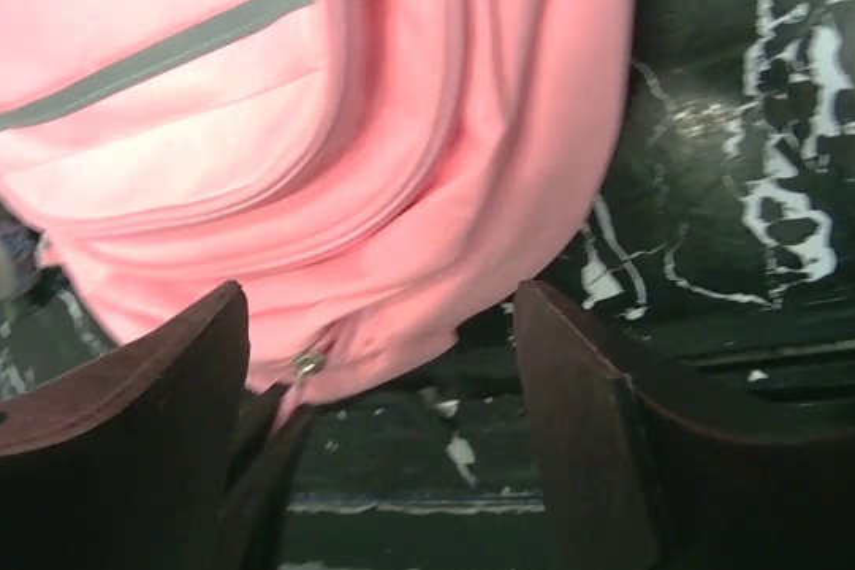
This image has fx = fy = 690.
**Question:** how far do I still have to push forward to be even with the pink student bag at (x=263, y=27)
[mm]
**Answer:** ~97 mm

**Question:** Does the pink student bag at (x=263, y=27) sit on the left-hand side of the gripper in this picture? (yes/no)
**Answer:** yes

